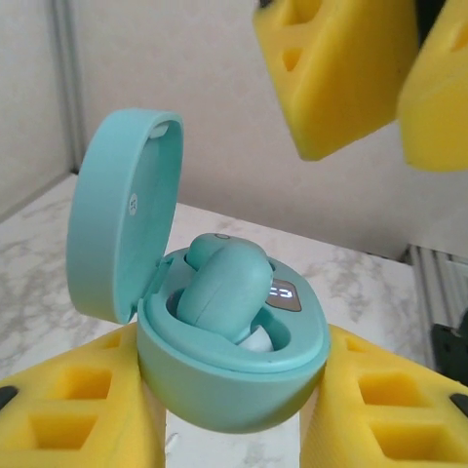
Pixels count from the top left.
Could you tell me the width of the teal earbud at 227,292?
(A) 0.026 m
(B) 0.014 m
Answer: (B) 0.014 m
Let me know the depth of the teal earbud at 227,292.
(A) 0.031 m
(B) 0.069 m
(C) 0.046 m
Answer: (B) 0.069 m
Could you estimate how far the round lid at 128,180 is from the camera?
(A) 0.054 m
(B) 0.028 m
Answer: (A) 0.054 m
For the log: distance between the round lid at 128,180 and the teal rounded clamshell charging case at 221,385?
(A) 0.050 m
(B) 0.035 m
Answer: (B) 0.035 m
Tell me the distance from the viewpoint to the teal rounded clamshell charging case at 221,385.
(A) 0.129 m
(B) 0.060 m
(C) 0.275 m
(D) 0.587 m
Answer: (B) 0.060 m
